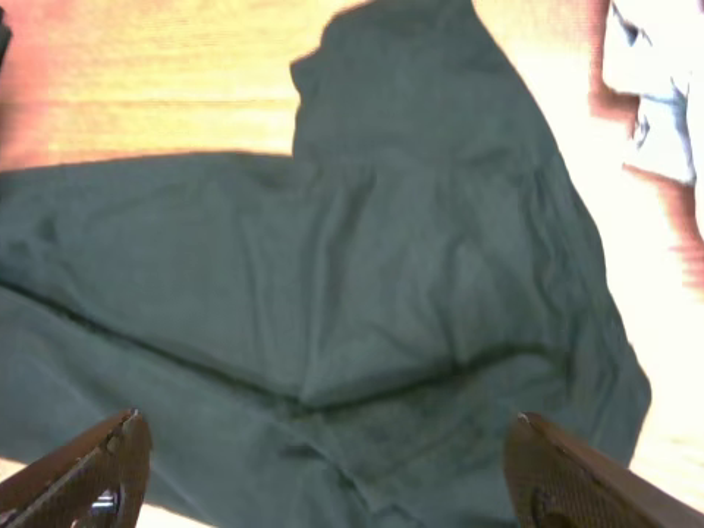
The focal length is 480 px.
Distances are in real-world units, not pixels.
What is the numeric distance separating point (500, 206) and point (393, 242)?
7.9cm

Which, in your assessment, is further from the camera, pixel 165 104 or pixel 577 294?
pixel 165 104

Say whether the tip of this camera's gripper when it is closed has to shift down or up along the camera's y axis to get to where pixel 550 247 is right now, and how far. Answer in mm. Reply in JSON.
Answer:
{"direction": "up", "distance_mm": 46}

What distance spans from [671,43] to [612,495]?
29.2 centimetres

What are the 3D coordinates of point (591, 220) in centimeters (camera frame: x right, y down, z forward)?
(15.8, -2.9, 32.2)

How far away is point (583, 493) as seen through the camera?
6.9 centimetres

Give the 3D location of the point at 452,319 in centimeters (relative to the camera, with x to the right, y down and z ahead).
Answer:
(7.0, 3.9, 34.0)

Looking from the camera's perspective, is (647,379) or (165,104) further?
(165,104)

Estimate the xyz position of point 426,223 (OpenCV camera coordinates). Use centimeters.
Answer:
(5.3, -2.9, 35.1)

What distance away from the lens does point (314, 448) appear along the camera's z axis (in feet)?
1.176

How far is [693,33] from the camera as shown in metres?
0.256

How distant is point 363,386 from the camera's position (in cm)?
35.3

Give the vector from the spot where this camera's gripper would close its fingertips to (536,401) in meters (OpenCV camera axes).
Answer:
(0.127, 0.056, 0.227)

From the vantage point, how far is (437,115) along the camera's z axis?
354 mm

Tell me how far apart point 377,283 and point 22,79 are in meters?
0.428

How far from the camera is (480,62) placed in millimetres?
349

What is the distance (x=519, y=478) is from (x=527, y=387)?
253 millimetres

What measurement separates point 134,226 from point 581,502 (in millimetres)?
421

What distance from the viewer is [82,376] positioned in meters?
0.419

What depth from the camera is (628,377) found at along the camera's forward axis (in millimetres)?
310

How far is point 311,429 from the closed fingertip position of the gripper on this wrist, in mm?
281

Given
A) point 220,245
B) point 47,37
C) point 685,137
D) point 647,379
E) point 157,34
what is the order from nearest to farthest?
point 685,137 → point 647,379 → point 220,245 → point 157,34 → point 47,37

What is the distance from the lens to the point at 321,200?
373 mm

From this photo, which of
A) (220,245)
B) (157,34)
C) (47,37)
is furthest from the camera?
(47,37)

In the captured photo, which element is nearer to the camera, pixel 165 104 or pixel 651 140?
pixel 651 140

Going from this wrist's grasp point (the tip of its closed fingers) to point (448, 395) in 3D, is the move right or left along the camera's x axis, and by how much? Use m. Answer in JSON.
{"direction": "right", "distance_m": 0.072}

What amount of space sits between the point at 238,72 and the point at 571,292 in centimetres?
31.4
